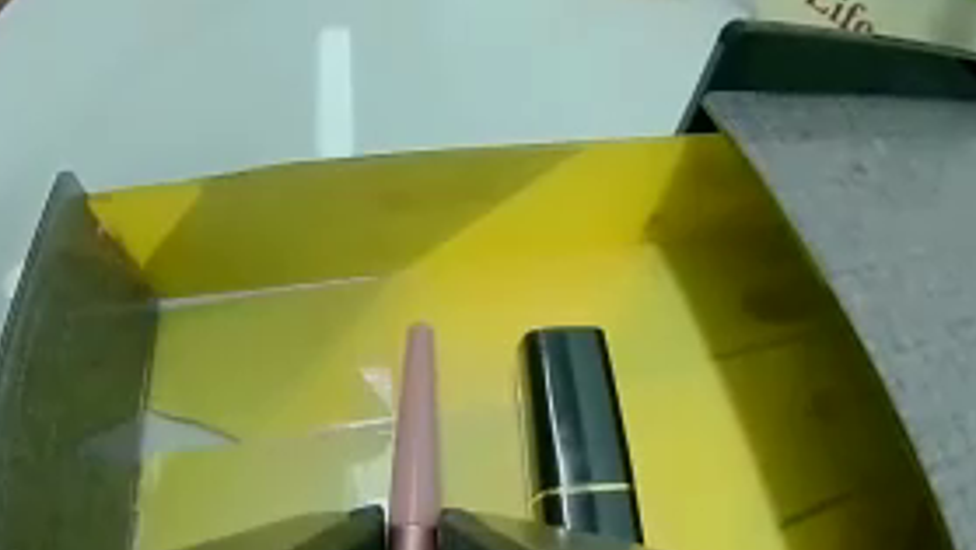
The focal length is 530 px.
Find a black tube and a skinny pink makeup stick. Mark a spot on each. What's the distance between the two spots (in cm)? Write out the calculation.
Black tube: at (578, 422), depth ≈ 10.6 cm
Skinny pink makeup stick: at (414, 408), depth ≈ 12.3 cm
Gap across the image ≈ 3.5 cm
Depth gap = 12.3 - 10.6 = 1.7 cm
Straight-line distance = √(gap across the image² + depth gap²) = √(3.5² + 1.7²) = 3.9 cm
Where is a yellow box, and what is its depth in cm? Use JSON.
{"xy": [320, 229], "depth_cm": 13.4}
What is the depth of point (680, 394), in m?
0.130
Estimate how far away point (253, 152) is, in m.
0.191
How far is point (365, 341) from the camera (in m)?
0.140
